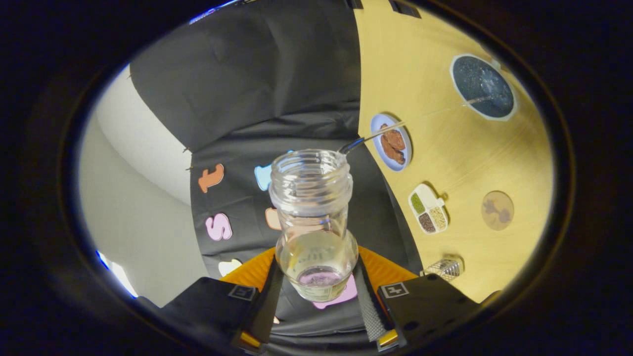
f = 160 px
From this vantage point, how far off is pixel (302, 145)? Seen from the camera, pixel (302, 145) lies at a depth of 87.0cm.
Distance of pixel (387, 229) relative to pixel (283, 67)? The segment joining pixel (283, 67) and pixel (387, 229) has a length of 101.2cm.
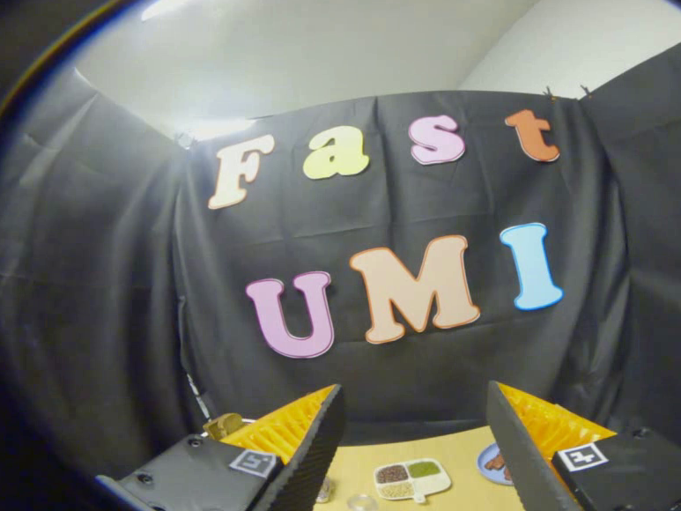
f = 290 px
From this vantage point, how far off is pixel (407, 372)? Seen from the camera, pixel (407, 372) lies at a depth of 76.1cm.
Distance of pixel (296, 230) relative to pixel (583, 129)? The segment joining pixel (583, 129) and pixel (296, 230) has a length of 114.0cm.
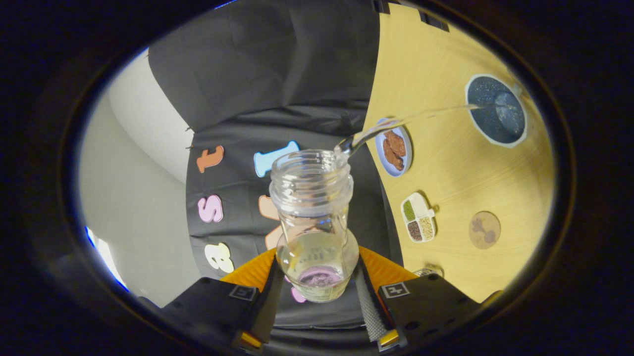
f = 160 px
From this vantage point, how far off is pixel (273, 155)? Seen from the camera, pixel (273, 155) lies at a depth of 86.3cm.
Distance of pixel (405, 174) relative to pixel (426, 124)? The segment joining pixel (426, 124) and pixel (405, 174) has a length of 19.4cm.
